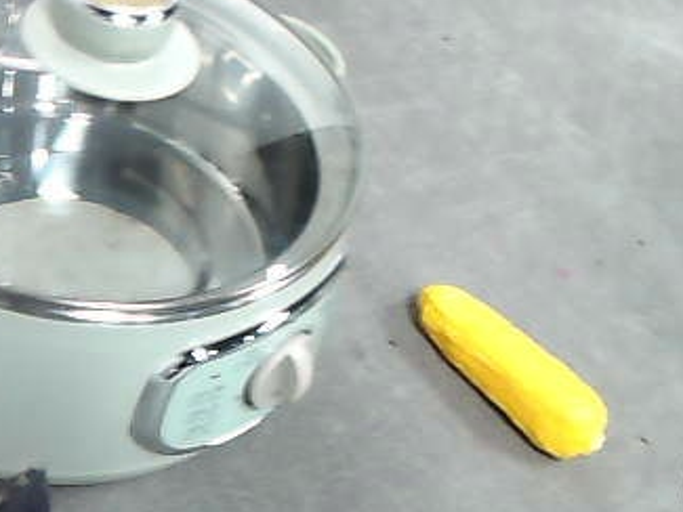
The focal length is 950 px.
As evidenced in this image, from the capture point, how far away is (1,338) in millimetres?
342

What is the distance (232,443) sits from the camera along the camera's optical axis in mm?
483

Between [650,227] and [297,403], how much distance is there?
0.347 m

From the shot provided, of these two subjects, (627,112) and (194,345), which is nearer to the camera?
(194,345)

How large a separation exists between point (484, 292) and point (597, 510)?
159 millimetres

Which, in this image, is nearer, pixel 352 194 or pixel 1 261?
pixel 352 194

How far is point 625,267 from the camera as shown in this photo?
0.676 m

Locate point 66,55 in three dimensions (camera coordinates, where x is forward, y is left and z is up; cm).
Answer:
(37.7, 10.6, 7.7)

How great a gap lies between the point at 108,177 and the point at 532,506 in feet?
0.962

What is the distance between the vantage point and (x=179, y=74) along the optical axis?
39.1 cm

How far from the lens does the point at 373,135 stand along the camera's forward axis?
0.690 metres

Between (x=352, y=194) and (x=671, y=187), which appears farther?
(x=671, y=187)

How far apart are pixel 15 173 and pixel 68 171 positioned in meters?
0.027

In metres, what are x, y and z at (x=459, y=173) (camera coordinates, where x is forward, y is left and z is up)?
(0.691, -0.085, 0.060)

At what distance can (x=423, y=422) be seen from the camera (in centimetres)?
52.8

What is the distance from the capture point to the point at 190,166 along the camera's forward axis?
1.719 ft

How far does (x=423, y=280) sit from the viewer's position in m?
0.606
